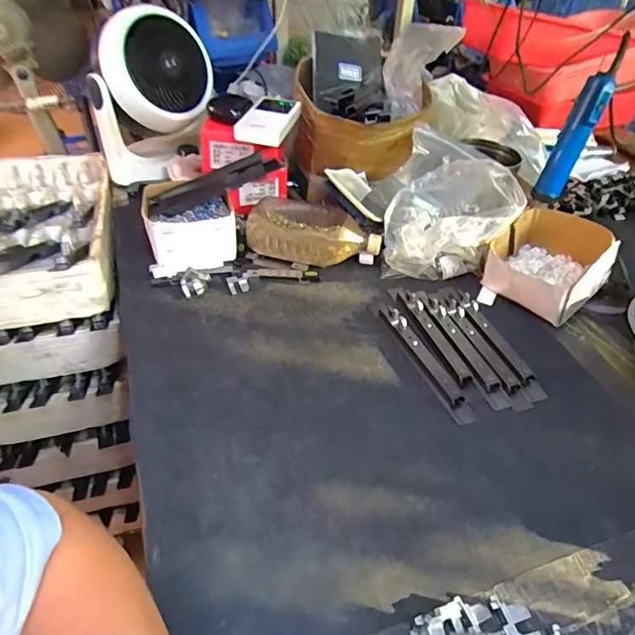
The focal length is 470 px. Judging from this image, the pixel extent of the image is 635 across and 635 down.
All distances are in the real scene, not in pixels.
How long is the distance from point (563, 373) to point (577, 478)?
0.149 meters

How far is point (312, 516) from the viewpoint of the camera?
0.435m

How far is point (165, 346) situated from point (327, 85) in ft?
2.265

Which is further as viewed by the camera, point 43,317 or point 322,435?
point 43,317

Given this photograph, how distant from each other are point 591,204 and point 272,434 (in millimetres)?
768

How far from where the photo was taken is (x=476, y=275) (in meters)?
0.742

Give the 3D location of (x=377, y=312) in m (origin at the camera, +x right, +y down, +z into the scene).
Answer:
(0.084, -0.006, 0.672)

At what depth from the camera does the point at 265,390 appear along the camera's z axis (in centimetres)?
54.3

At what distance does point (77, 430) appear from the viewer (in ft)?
2.657

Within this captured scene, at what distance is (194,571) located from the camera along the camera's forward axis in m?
0.388

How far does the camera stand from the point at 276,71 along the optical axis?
1.107m

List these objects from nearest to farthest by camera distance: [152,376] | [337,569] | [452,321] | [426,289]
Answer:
[337,569] → [152,376] → [452,321] → [426,289]

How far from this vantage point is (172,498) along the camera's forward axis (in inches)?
17.37

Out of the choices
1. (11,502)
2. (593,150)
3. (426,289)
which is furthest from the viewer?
(593,150)

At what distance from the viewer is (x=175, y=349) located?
0.587 metres

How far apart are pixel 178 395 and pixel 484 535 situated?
342mm

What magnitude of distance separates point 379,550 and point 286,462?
0.120m

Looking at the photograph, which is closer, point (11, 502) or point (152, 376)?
point (11, 502)

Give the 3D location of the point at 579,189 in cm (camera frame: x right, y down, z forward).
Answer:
(51.5, -25.1, 94.9)

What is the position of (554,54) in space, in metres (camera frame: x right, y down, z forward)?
(0.490, -0.543, 0.995)

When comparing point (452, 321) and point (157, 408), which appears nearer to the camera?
point (157, 408)

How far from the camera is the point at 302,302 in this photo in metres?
0.678

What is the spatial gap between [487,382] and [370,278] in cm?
25.2
